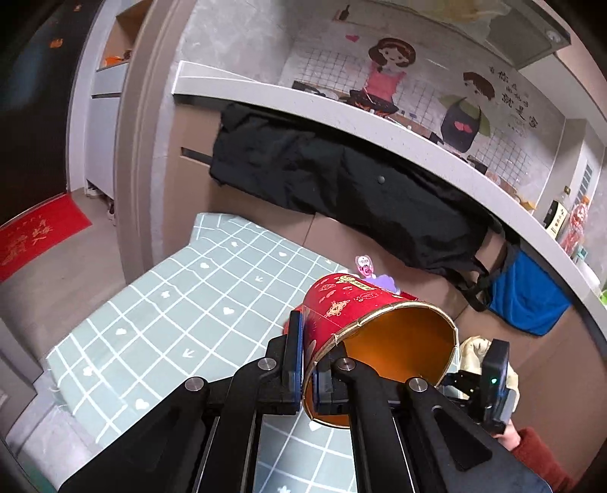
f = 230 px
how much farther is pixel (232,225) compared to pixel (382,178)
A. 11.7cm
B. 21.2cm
A

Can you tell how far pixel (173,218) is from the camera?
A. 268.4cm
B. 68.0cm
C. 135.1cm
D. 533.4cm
B

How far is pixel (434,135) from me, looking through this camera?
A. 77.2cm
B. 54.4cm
A

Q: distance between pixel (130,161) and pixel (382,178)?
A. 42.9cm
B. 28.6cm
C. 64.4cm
C

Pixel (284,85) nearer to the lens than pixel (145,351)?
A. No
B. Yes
A

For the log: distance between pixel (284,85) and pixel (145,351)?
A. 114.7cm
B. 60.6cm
A

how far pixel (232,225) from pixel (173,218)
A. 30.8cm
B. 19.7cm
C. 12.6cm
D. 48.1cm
A

